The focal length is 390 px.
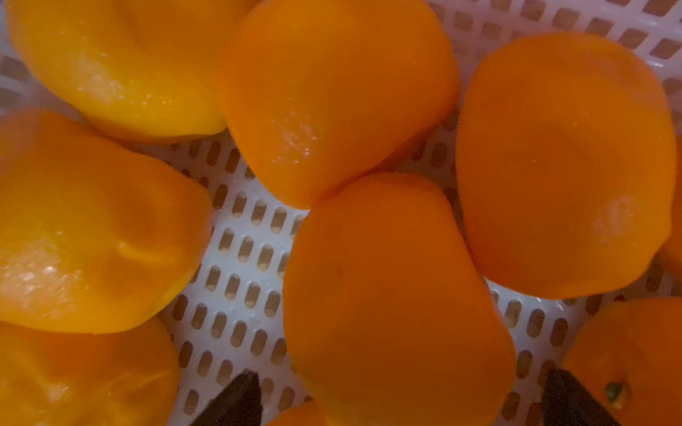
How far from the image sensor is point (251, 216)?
0.18 meters

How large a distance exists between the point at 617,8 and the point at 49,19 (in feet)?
0.53

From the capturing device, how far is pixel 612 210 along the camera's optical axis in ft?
0.26

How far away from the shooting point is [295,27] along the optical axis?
3.84 inches

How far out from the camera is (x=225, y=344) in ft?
0.59

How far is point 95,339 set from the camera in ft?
0.48

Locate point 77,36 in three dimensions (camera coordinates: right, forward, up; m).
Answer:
(-0.074, 0.121, 0.048)

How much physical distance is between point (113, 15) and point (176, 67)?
0.066 feet

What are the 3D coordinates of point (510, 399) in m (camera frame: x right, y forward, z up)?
(0.067, 0.149, -0.068)

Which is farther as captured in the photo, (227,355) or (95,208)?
(227,355)

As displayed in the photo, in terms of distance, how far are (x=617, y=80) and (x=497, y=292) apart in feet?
0.30

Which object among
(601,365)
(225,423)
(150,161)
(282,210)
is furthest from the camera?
(282,210)

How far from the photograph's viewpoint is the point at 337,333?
9.7 cm

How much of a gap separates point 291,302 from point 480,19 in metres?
0.10

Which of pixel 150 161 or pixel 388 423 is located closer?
pixel 388 423

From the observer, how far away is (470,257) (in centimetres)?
10.4

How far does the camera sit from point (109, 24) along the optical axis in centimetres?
12.0

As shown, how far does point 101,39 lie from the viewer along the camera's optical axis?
12.0 centimetres

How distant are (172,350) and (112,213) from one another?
72mm

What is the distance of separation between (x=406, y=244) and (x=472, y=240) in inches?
0.80

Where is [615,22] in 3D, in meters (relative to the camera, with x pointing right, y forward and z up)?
(0.081, 0.097, 0.052)

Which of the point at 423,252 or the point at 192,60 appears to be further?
the point at 192,60

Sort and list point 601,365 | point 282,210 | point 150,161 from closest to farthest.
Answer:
point 601,365 → point 150,161 → point 282,210
